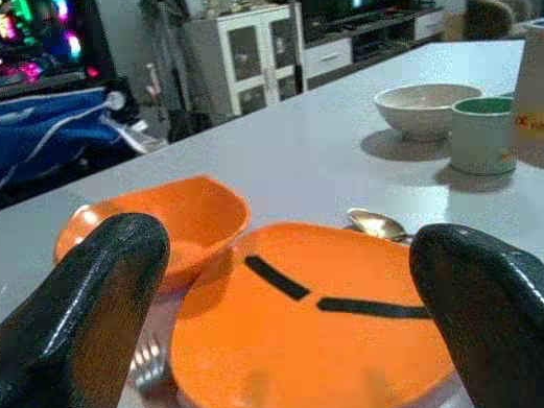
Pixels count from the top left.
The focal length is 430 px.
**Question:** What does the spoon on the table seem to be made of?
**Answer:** Shiny metal

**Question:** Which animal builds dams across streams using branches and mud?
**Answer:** The beaver

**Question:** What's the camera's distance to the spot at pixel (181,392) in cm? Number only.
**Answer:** 28.5

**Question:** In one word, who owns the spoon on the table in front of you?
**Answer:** Unknown; the photo can't tell me.

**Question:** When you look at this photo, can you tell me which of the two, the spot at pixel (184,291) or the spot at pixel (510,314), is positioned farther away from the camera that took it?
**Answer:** spot at pixel (184,291)

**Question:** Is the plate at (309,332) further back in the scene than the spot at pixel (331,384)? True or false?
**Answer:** true

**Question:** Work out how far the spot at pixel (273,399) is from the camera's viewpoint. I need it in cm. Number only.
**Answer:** 26.9

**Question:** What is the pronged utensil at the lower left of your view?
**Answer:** A fork

